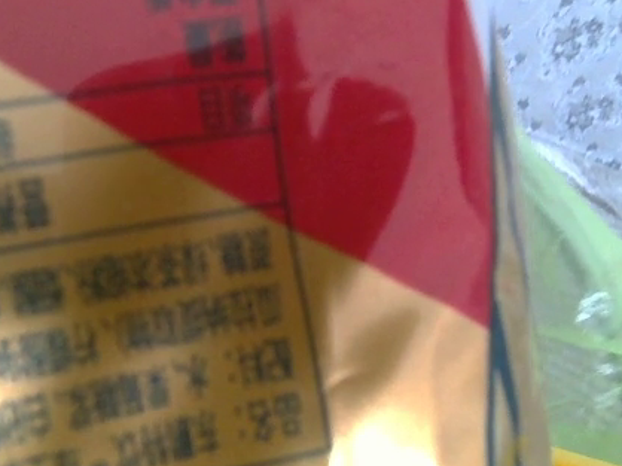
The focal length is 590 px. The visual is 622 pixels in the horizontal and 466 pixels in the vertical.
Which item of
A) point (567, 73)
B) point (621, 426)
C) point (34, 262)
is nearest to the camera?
point (34, 262)

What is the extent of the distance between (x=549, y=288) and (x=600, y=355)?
2.1cm

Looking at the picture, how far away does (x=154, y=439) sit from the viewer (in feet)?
0.160

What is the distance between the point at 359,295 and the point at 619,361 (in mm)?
115

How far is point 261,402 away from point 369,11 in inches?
1.46

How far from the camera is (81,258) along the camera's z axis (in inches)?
1.87

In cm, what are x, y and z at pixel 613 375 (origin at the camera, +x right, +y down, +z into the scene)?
(7.3, 3.4, 14.3)

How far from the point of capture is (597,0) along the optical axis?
0.492 metres

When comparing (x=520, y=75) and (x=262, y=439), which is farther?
(x=520, y=75)

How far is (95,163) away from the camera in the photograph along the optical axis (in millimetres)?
48

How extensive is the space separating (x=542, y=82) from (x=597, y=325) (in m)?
0.475

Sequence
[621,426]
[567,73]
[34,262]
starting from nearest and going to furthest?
[34,262]
[621,426]
[567,73]

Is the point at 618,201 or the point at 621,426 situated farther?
the point at 618,201

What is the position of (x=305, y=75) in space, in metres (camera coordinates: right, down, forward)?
(-0.001, -0.014, 0.053)

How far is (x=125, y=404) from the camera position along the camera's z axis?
0.158 feet

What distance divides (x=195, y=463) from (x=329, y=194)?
0.027 metres

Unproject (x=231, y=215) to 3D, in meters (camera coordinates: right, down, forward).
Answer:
(-0.007, -0.002, 0.051)

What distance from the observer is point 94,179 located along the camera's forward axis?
1.88 inches

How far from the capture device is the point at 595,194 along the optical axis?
1.895ft

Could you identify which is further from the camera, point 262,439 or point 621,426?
point 621,426

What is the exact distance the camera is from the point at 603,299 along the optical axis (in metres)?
0.148

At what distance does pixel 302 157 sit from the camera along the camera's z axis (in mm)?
53

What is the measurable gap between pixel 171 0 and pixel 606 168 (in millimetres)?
631
